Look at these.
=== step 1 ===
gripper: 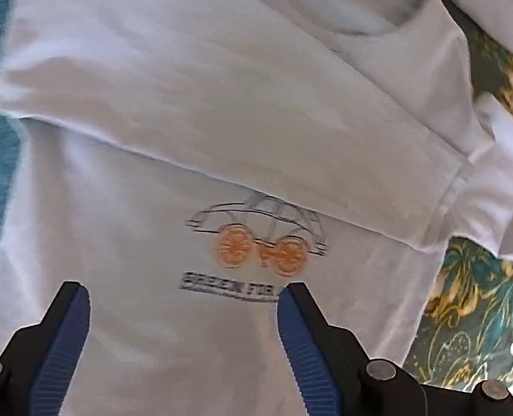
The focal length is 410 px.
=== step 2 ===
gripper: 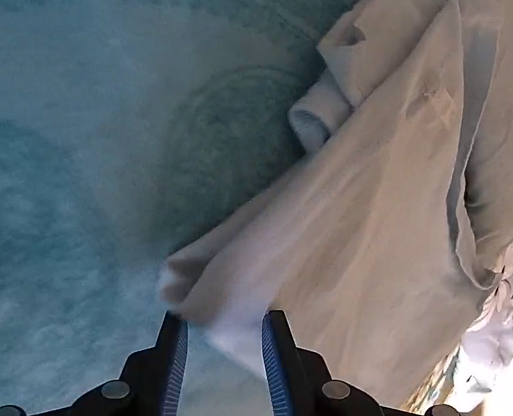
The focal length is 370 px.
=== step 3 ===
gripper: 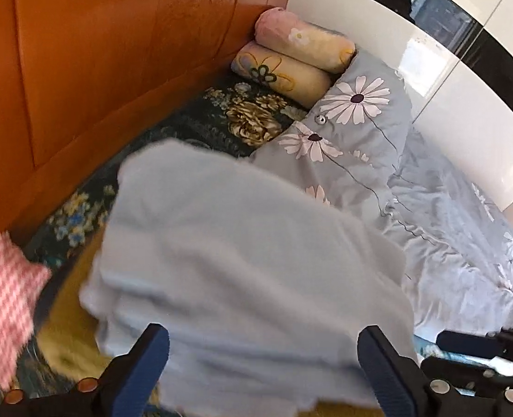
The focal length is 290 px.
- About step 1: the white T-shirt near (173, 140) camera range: 22 cm
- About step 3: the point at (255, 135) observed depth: 73 cm
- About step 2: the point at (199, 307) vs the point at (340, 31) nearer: the point at (199, 307)
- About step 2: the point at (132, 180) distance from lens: 12 cm
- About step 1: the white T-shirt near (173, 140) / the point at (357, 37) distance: 14 cm
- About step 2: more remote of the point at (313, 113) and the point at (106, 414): the point at (313, 113)
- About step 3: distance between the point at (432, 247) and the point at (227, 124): 62 cm
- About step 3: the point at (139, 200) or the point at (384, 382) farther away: the point at (139, 200)
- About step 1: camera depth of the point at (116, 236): 23 cm
